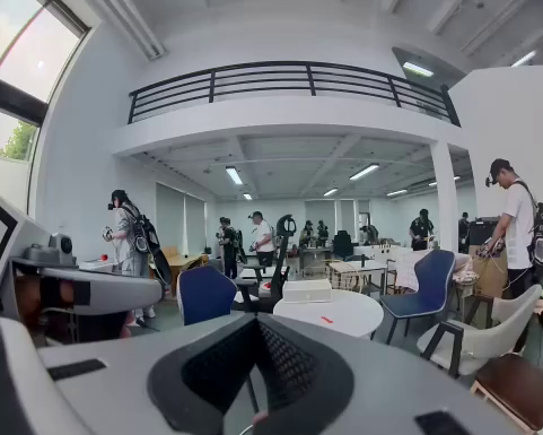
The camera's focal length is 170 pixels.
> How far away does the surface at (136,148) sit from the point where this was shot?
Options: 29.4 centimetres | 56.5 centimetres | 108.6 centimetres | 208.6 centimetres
208.6 centimetres
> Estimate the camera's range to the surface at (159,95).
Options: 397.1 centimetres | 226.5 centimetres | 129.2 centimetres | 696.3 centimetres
226.5 centimetres
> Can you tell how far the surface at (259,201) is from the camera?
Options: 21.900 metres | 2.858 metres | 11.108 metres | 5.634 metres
5.634 metres
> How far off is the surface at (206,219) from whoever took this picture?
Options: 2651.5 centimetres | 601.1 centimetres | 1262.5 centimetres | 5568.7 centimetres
601.1 centimetres
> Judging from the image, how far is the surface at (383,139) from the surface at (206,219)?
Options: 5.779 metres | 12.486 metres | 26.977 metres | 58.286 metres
5.779 metres
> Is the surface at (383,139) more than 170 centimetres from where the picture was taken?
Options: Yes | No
Yes
